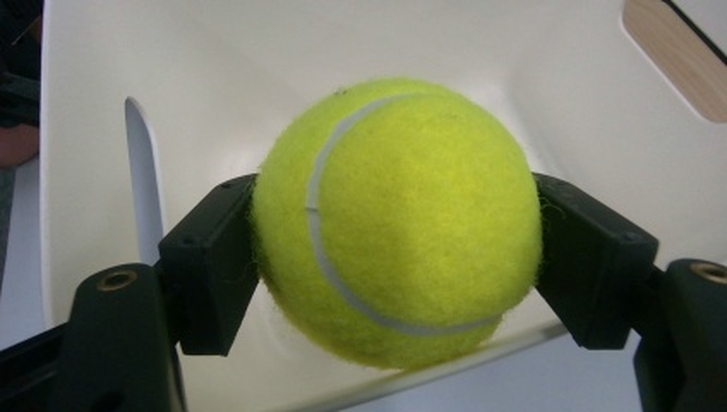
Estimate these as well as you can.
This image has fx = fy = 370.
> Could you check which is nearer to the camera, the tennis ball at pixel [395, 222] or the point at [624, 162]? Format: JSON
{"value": "tennis ball at pixel [395, 222]"}
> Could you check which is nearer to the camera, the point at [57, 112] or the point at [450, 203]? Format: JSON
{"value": "point at [450, 203]"}
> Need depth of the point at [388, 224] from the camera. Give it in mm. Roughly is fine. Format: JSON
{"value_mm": 71}
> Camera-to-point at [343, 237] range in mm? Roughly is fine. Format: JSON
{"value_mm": 72}
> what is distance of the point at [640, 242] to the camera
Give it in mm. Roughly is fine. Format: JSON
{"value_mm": 69}
